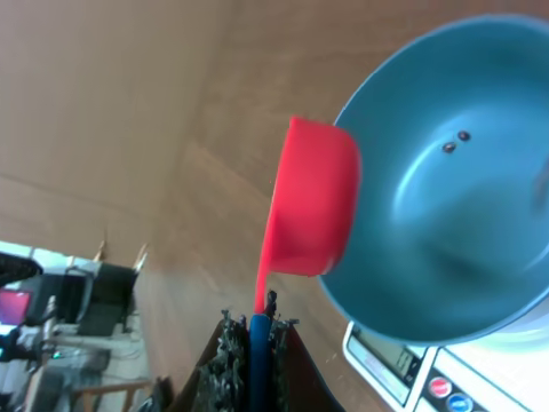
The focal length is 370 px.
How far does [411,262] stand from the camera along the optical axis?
0.253 m

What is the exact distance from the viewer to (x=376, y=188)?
27.6 centimetres

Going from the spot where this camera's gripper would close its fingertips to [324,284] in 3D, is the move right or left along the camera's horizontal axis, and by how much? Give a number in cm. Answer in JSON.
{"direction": "right", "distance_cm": 3.2}

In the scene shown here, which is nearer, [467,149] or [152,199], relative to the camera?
[467,149]

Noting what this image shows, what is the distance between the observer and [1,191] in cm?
79.8

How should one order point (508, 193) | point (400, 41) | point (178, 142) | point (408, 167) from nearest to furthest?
point (508, 193) → point (408, 167) → point (400, 41) → point (178, 142)

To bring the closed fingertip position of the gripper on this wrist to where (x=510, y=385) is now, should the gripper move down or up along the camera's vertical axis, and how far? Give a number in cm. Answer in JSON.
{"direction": "down", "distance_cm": 6.3}

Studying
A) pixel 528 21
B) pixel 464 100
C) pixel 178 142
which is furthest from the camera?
pixel 178 142

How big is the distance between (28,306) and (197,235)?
222.1 cm

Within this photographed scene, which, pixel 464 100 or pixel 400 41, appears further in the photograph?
pixel 400 41

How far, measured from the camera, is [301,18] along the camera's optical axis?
1.954 feet

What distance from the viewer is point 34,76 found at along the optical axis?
0.750 metres

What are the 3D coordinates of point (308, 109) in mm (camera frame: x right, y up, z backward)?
(45, 129, -498)

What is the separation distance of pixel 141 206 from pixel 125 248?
0.125m

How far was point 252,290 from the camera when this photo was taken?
492mm

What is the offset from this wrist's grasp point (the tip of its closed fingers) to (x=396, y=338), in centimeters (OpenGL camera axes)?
(6.0, -2.8, -8.3)

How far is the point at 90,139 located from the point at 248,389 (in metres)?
0.911

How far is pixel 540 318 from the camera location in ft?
0.607

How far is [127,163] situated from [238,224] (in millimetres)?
474

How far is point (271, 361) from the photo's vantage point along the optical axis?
74 millimetres

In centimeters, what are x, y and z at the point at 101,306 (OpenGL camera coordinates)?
(-127.0, -73.3, -269.1)

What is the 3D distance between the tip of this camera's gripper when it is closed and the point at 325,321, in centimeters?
28.4

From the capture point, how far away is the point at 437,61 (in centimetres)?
21.9

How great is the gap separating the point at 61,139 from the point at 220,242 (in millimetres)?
486

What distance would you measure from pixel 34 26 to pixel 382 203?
0.793 m

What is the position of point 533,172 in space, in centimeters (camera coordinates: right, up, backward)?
(14.3, 1.9, -20.5)

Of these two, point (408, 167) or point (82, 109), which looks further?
point (82, 109)
